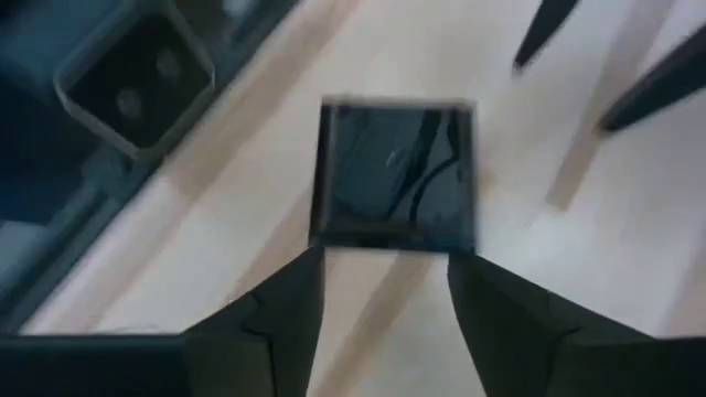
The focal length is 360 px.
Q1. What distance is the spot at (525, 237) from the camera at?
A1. 128 millimeters, roughly.

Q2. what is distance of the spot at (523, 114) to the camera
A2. About 142 millimeters.

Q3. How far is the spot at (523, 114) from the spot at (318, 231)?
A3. Roughly 94 millimeters.

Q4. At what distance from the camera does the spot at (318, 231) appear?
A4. About 132 millimeters from the camera.

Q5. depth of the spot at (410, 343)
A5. It's 120 millimeters away.

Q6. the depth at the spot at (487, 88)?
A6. About 146 millimeters.

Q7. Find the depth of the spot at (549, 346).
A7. Close to 60 millimeters.

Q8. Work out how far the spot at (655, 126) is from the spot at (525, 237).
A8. 71 millimeters or so.

